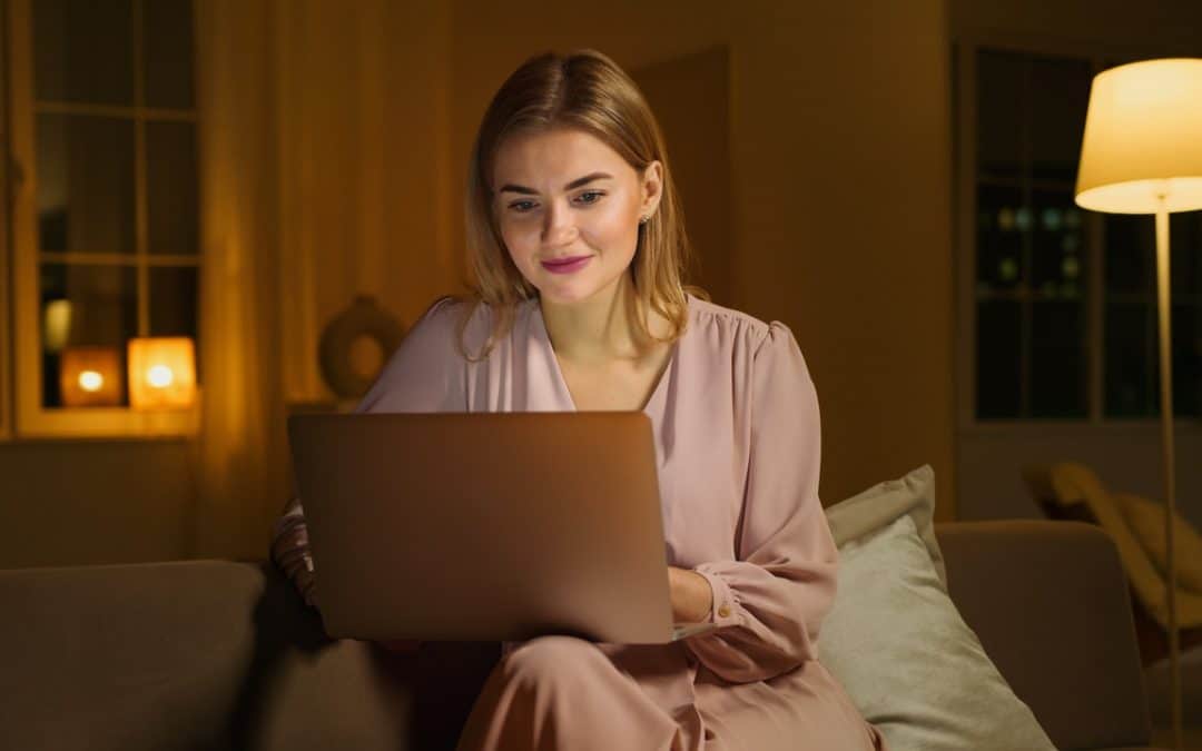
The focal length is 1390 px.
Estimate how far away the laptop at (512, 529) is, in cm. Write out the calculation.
Endpoints: (303, 532), (663, 526)
Actual size ≈ 32.1 cm
Size in the image = √((663 - 303)² + (532 - 526)²) = 360 px
Distance from the camera = focal length × actual size / size in the image = 1390 × 32.1 / 360 = 123.9 cm
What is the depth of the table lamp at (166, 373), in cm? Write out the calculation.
Endpoints: (162, 336), (161, 410)
Actual size ≈ 25.2 cm
Size in the image = √((162 - 161)² + (410 - 336)²) = 74 px
Distance from the camera = focal length × actual size / size in the image = 1390 × 25.2 / 74 = 473.4 cm
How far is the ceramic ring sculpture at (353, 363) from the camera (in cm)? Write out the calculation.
Endpoints: (386, 308), (326, 388)
Actual size ≈ 33.3 cm
Size in the image = √((386 - 326)² + (388 - 308)²) = 100 px
Distance from the camera = focal length × actual size / size in the image = 1390 × 33.3 / 100 = 462.9 cm
